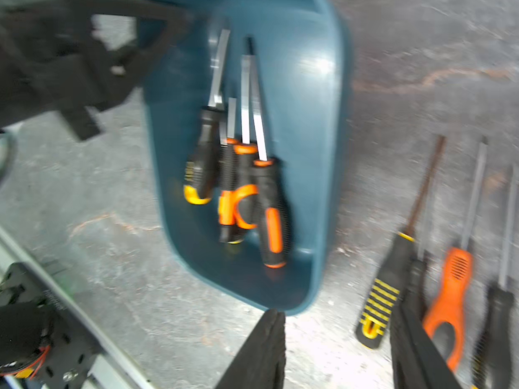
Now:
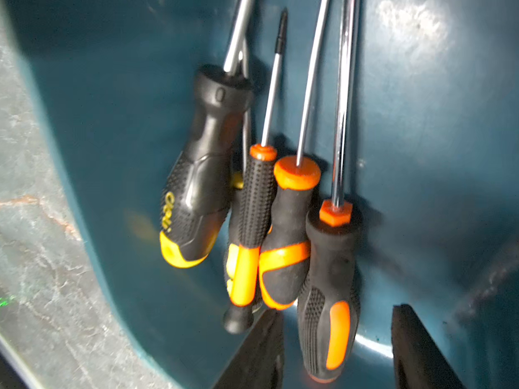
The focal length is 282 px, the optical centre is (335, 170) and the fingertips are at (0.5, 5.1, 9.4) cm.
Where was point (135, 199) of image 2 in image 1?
[175, 168]
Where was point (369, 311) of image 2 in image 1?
[297, 226]
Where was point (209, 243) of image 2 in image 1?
[209, 190]
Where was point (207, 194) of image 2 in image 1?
[207, 161]
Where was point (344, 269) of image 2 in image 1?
[271, 187]
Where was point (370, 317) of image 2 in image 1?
[298, 230]
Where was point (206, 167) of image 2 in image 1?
[206, 148]
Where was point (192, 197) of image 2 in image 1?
[200, 162]
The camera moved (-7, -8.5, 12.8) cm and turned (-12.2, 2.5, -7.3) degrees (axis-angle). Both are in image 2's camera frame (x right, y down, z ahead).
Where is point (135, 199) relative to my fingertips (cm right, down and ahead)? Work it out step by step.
In image 1: (175, 168)
Lens distortion: small
Corrected for the turn = (175, 168) rotated by (12.2, -2.5, 7.3) degrees = (158, 83)
Shift in y = 83 − 199 = -116 px
Pixels from centre = 83 − 170 = -87 px
Depth = (focal length × move down − pixels from centre × move ahead) ÷ shift = (282 × (-8.5) − (-87) × 12.8) ÷ (-116) = (-2397 − (-1113.6)) ÷ (-116) = -1283.4 ÷ (-116) = 11.1 cm
Right of the camera = (x − centre x) × depth ÷ focal length = (135 − 335) × 11.1 ÷ 282 = -7.9 cm
Down from the camera = (y − centre y) × depth ÷ focal length = (199 − 170) × 11.1 ÷ 282 = 1.1 cm
From the fingertips = (right, down, depth) − fingertips = (-7.9, 1.1, 11.1) − (0.5, 5.1, 9.4) = (-8.4, -4.0, 1.7) cm
Between the fingers? no
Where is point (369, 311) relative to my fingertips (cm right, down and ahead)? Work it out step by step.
In image 1: (297, 226)
Lens distortion: small
Corrected for the turn = (297, 226) rotated by (12.2, -2.5, 7.3) degrees = (282, 160)
Shift in y = 160 − 311 = -151 px
Pixels from centre = 160 − 170 = -10 px
Depth = (focal length × move down − pixels from centre × move ahead) ÷ shift = (282 × (-8.5) − (-10) × 12.8) ÷ (-151) = (-2397 − (-128)) ÷ (-151) = -2269 ÷ (-151) = 15.0 cm
Right of the camera ≈ 1.8 cm
Down from the camera ≈ 7.0 cm
From the fingertips = (right, down, depth) − fingertips = (1.8, 7.0, 15.0) − (0.5, 5.1, 9.4) = (1.3, 1.9, 5.6) cm
Between the fingers? no
